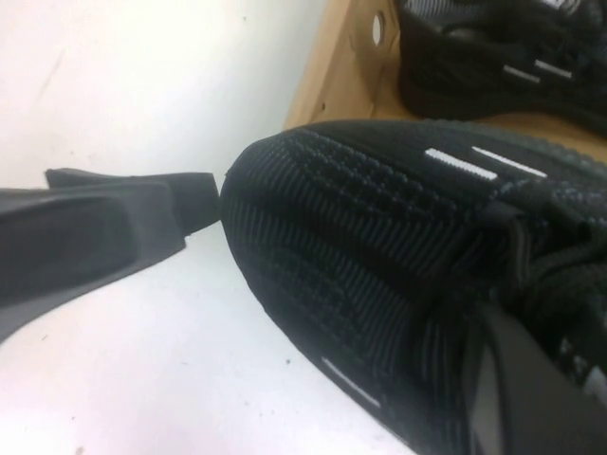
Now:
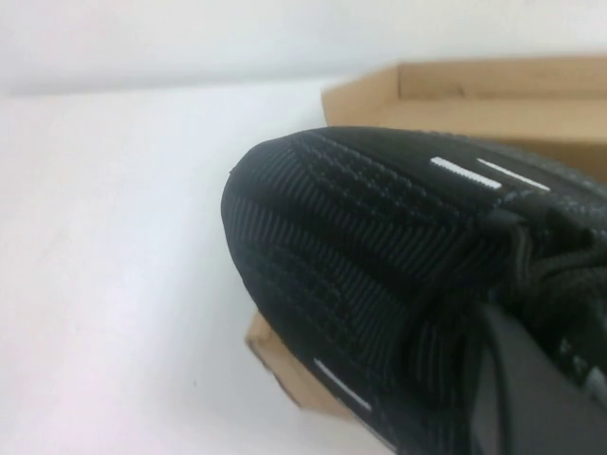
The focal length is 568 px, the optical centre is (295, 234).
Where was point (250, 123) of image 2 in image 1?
out of view
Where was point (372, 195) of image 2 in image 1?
moved
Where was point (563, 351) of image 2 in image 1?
on the gripper
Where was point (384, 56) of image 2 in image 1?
out of view
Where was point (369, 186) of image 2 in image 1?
moved
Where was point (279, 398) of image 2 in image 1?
hidden
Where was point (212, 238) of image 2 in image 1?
[225, 57]
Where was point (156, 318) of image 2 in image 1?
[172, 146]
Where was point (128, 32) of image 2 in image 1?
out of view
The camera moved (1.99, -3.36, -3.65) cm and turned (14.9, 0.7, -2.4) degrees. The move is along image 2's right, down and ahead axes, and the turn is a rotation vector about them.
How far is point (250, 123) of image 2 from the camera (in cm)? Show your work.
Match in image 1: out of view, so can't triangulate
Depth by eye ~ 76.6 cm
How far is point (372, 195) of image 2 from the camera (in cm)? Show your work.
Match in image 1: it moved, so can't triangulate
Depth by eye ~ 15.4 cm
